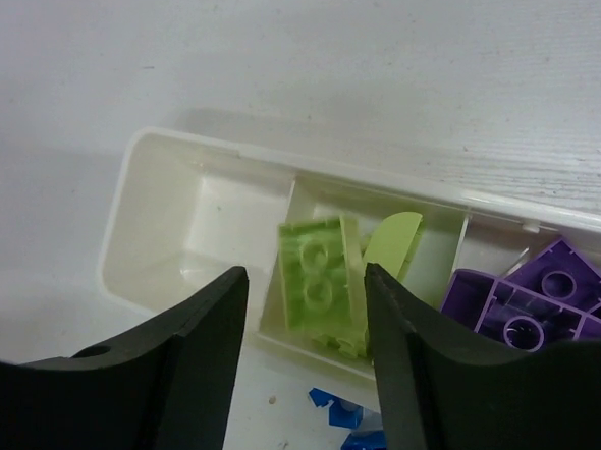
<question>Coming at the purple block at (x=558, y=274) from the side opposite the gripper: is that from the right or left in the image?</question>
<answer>right</answer>
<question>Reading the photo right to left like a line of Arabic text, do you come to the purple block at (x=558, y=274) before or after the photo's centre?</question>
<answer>before</answer>
